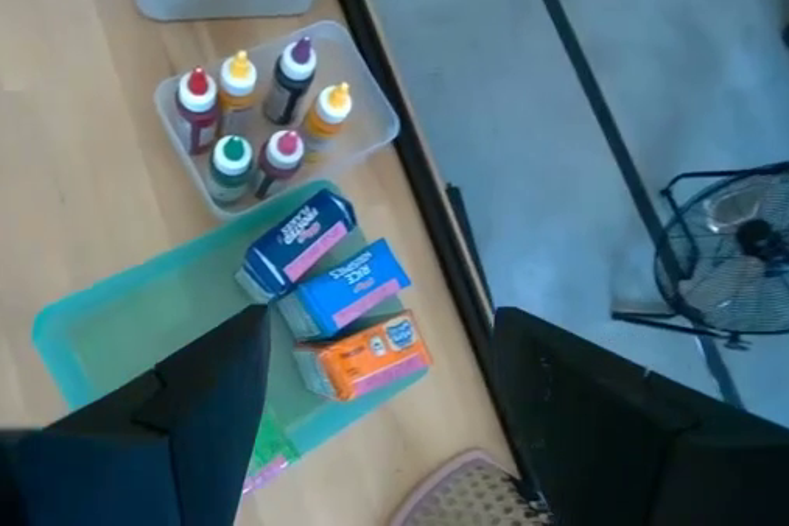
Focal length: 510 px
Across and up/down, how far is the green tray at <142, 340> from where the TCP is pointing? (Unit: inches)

left: 6.9, then down: 6.7

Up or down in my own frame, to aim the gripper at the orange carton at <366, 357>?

down

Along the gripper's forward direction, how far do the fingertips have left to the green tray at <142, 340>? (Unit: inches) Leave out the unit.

10.6

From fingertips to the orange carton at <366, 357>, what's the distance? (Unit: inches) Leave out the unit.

9.5

